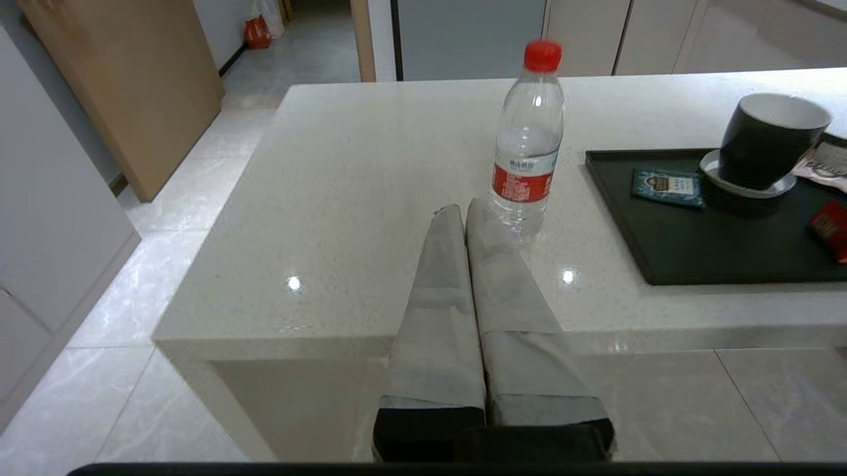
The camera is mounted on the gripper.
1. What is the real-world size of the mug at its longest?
11.2 centimeters
